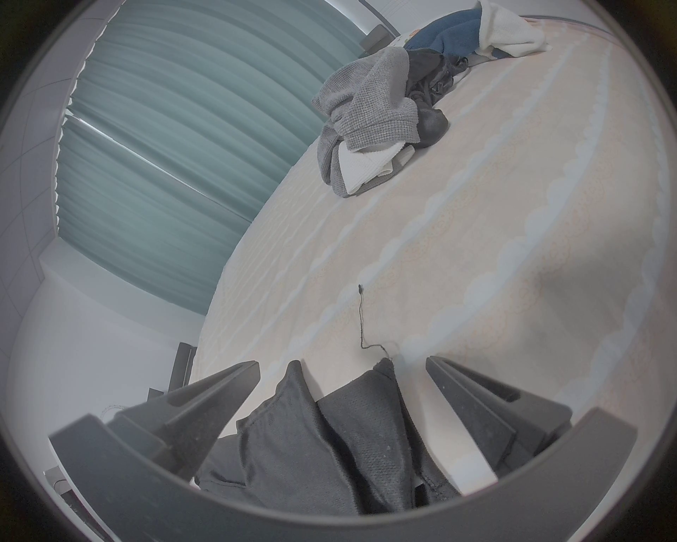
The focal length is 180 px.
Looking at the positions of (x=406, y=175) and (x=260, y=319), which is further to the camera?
(x=260, y=319)

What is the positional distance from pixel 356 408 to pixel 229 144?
62.64 inches

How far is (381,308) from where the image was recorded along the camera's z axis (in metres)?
0.14

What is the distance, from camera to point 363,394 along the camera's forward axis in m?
0.10

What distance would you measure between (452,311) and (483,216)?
0.227ft

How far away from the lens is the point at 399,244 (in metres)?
0.15

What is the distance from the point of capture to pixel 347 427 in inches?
3.82

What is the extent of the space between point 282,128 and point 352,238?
136.0 centimetres

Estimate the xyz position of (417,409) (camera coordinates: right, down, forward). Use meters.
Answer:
(0.046, 0.080, 0.086)

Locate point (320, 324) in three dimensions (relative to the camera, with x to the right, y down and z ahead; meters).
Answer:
(-0.018, 0.054, 0.180)

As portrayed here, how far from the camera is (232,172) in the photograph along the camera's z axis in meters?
1.18

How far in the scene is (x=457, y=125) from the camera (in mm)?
152

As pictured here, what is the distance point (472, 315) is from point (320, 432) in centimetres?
12.7

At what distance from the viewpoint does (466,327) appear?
8.8 cm

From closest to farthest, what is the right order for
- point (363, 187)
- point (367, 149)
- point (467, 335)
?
point (467, 335) → point (367, 149) → point (363, 187)

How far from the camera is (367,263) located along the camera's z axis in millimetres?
169

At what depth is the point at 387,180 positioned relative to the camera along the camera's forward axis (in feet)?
0.67

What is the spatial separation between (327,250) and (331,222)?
52 mm

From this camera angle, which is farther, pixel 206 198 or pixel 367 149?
pixel 206 198

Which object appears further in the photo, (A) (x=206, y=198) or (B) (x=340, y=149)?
(A) (x=206, y=198)

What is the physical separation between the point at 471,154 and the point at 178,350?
8.965ft

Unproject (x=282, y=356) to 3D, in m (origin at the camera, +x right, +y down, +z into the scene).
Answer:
(-0.068, 0.103, 0.205)

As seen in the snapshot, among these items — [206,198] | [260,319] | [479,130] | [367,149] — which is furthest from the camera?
[206,198]
